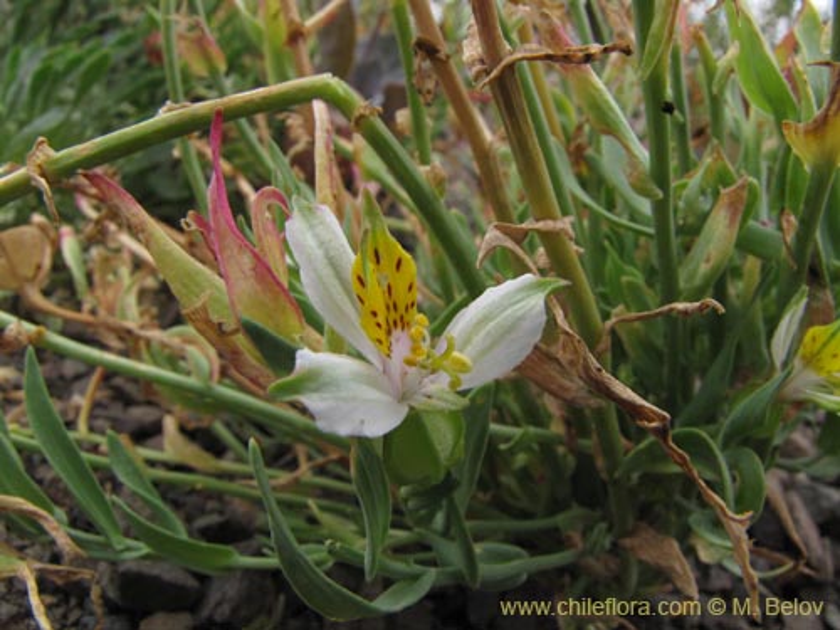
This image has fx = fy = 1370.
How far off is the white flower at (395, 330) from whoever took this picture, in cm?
Approx. 18.2 cm
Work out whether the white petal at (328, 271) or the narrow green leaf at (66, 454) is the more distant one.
The narrow green leaf
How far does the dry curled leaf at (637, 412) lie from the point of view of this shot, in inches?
Approx. 7.2 in
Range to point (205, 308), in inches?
Approx. 7.1 in
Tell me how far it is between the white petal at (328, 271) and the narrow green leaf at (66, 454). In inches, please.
Approx. 2.6 in
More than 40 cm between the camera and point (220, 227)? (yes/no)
No
